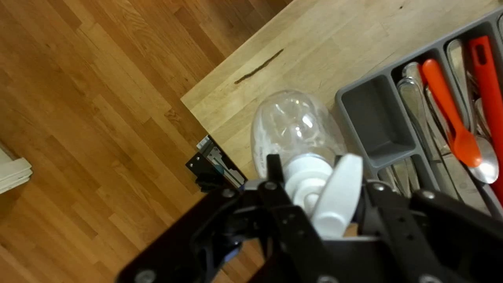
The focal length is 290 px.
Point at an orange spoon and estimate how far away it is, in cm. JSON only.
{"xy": [463, 146], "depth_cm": 37.6}
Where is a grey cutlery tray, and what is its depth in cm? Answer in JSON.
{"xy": [376, 119], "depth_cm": 40.7}
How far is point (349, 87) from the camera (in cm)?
35.9
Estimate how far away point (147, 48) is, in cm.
130.3
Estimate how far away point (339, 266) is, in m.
0.081
